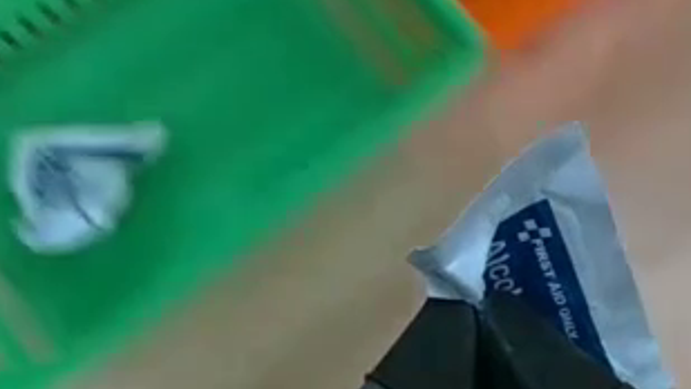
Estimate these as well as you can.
is the small flat white-and-blue packet at (557, 273) further away than 6.6 cm from cam
Return a boolean. True
is the spot at (276, 188) further away than 50 cm from cam
Return a boolean. False
is the spot at (332, 97) further away than 34 cm from cam
Return a boolean. False
is the spot at (457, 41) further away than 36 cm from cam
Return a boolean. False
is the spot at (231, 166) further away than 30 cm from cam
Return a boolean. False
is the spot at (21, 3) further away than 9 cm from cam
Return a boolean. True
Determine the distance from the spot at (332, 97) to the small flat white-and-blue packet at (557, 273). Use centimetres. Just the number. 14.5
What's the range from the camera to the spot at (490, 21), in centimetres? Just the number. 24.2
